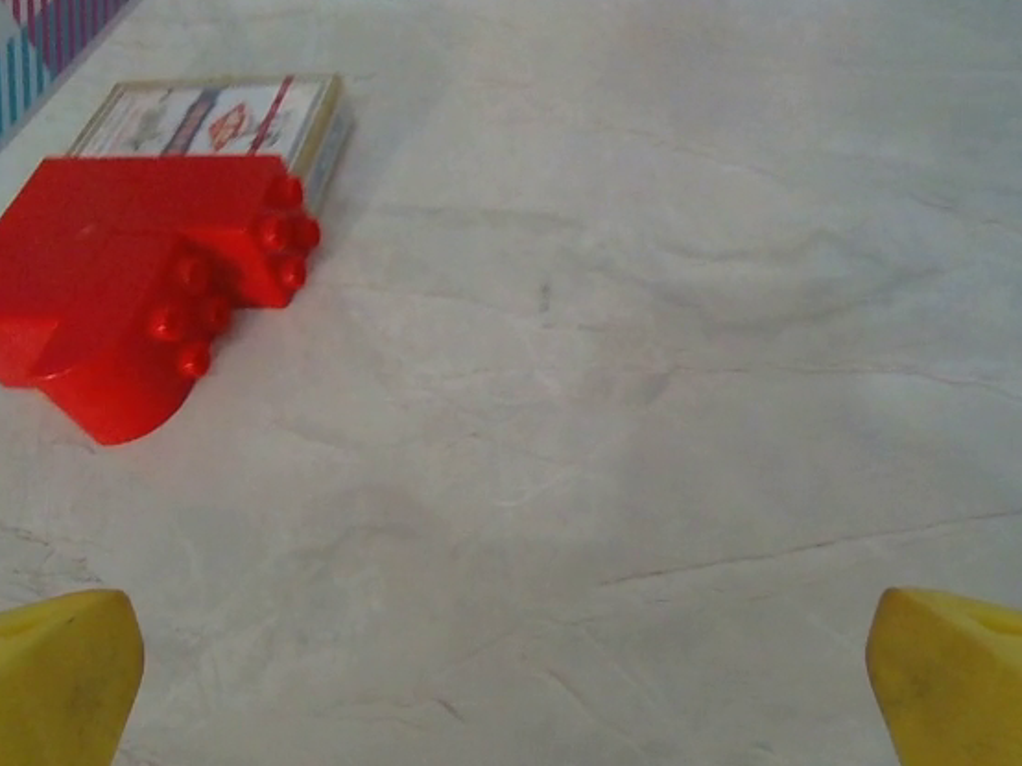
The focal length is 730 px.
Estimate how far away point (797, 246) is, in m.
0.204
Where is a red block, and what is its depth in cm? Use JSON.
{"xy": [95, 299], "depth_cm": 17.6}
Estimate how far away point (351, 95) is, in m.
0.273
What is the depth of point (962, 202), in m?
0.208
